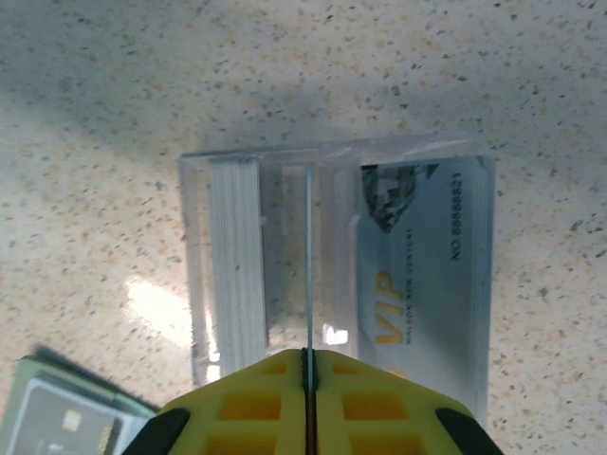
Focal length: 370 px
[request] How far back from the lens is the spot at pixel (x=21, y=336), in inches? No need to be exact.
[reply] 8 in
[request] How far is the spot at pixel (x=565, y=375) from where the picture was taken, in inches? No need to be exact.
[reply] 7 in
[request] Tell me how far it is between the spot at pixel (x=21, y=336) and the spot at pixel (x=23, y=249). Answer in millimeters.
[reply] 51 mm
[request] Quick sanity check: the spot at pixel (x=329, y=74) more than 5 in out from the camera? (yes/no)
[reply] yes
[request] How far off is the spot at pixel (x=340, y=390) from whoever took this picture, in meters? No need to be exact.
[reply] 0.07 m
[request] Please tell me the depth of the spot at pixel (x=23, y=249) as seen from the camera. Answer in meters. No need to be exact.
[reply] 0.21 m
